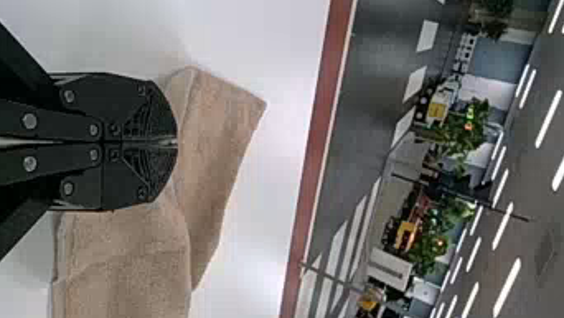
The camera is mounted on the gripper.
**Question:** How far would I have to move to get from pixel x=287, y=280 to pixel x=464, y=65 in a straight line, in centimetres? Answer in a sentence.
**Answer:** The real-world distance between pixel x=287, y=280 and pixel x=464, y=65 is approximately 1268.3 centimetres.

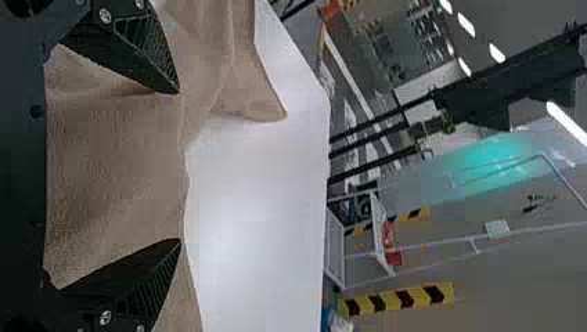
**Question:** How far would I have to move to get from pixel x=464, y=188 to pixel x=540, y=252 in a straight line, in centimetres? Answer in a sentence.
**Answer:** The real-world distance between pixel x=464, y=188 and pixel x=540, y=252 is approximately 64.7 centimetres.

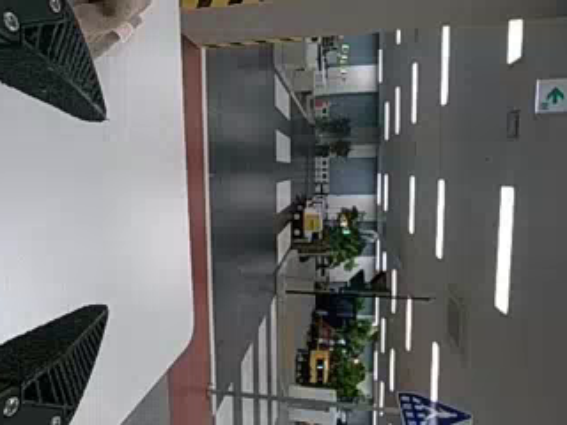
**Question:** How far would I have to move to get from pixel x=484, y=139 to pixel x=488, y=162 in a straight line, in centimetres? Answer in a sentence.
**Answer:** The real-world distance between pixel x=484, y=139 and pixel x=488, y=162 is approximately 28.9 centimetres.

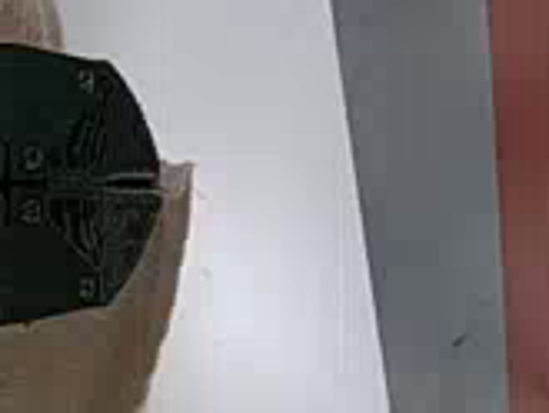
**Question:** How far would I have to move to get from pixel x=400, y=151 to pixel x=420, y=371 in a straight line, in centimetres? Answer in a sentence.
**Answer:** The real-world distance between pixel x=400, y=151 and pixel x=420, y=371 is approximately 69.5 centimetres.

